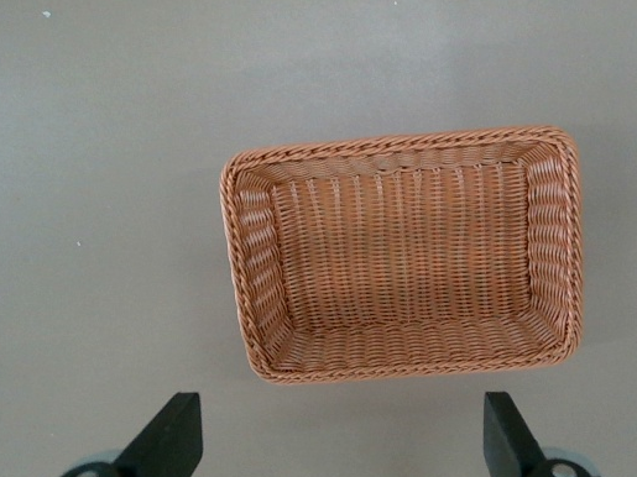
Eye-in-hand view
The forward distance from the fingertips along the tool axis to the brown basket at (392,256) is 36 cm.
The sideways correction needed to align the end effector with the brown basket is 3 cm right.
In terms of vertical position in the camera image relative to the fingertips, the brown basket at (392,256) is further up.
